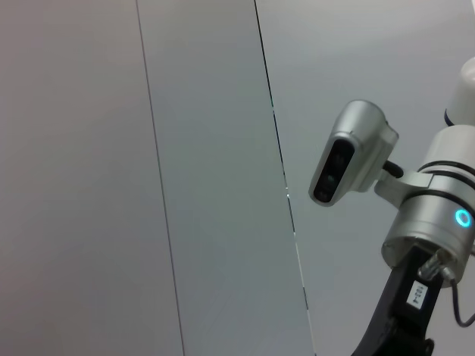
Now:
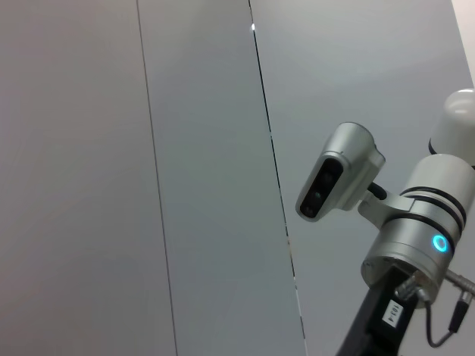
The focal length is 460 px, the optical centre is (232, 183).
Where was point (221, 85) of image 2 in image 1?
[220, 56]
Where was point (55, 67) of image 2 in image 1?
[44, 36]
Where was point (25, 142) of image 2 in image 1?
[14, 116]
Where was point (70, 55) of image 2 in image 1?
[59, 23]
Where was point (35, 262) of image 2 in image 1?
[29, 243]
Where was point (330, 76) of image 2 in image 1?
[333, 46]
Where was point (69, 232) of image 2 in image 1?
[64, 212]
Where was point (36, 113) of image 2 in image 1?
[25, 86]
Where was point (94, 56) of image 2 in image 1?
[85, 24]
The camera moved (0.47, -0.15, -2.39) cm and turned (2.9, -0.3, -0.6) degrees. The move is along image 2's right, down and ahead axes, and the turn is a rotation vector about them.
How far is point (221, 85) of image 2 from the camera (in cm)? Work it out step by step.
Match in image 1: (220, 56)
Lens distortion: small
With the camera's turn undone = (220, 56) rotated by (-2.9, 0.3, 0.6) degrees = (224, 81)
Shift in y = 81 - 85 = -4 px, too small to triangulate
Depth ≈ 84.3 cm
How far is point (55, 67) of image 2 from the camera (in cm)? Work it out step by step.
Match in image 1: (44, 36)
Lens distortion: small
With the camera's turn undone = (44, 36) rotated by (-2.9, 0.3, 0.6) degrees = (51, 60)
Shift in y = 60 - 67 = -7 px, too small to triangulate
Depth ≈ 53.8 cm
